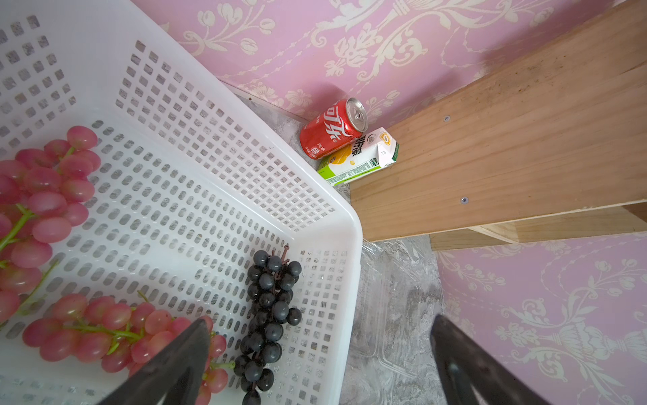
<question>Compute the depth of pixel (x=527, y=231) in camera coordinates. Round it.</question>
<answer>56 centimeters.</answer>
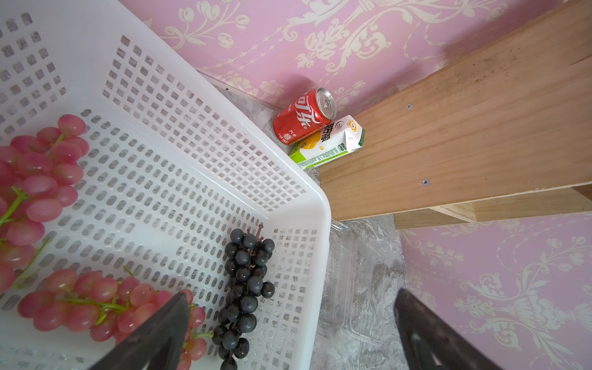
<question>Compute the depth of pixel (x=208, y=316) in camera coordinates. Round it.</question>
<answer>26 centimeters.</answer>
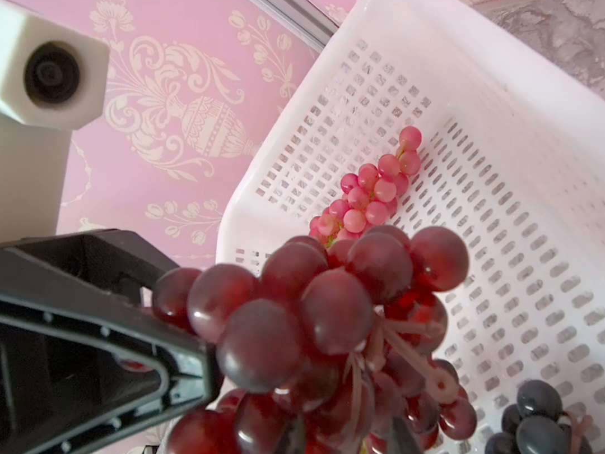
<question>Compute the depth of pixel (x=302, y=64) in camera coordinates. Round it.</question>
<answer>62 centimeters.</answer>
